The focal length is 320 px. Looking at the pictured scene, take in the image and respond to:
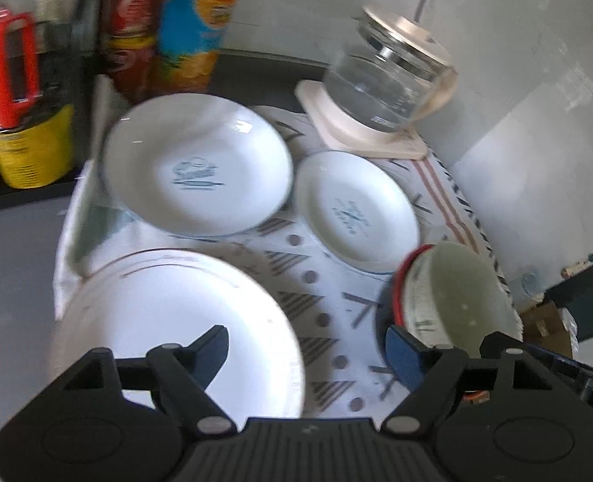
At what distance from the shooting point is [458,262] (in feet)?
1.046

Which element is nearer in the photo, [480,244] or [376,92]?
[376,92]

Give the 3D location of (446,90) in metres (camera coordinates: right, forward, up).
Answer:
(0.256, 0.473, 0.263)

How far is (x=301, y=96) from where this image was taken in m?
0.492

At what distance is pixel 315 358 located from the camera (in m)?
0.305

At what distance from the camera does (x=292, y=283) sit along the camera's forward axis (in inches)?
13.19

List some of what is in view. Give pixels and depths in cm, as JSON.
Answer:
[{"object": "patterned cloth", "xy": [313, 294], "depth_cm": 34.0}, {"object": "blue logo", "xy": [196, 168], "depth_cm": 35.7}, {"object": "smaller logo plate", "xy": [357, 211], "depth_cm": 42.4}, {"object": "large white plate", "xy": [175, 311], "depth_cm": 26.6}]

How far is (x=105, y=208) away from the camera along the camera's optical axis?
0.290 metres

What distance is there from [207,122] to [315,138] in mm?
165

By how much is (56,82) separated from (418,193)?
524 mm

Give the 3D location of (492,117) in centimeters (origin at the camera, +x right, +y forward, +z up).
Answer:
(66.4, 90.2, 43.0)

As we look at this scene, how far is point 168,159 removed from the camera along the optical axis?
348 mm

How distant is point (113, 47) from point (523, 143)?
1167mm

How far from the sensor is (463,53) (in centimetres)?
58.9

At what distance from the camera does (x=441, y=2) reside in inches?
17.24

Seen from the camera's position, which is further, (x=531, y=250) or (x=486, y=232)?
(x=486, y=232)

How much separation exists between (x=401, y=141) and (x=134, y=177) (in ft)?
1.423

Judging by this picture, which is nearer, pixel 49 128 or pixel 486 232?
pixel 49 128
